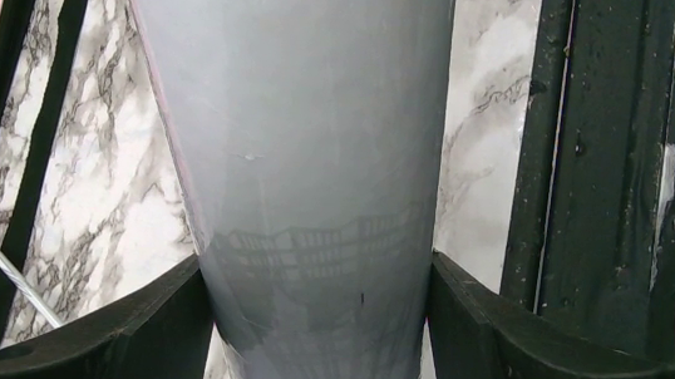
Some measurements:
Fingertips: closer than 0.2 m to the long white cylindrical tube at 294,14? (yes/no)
yes
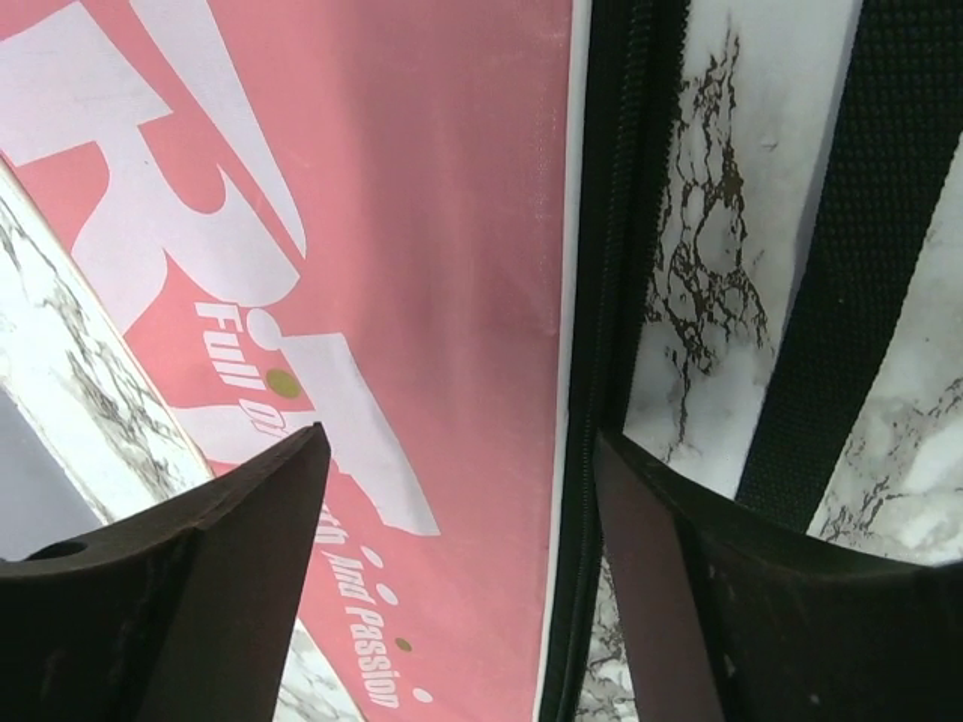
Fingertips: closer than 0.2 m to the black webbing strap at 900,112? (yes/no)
yes
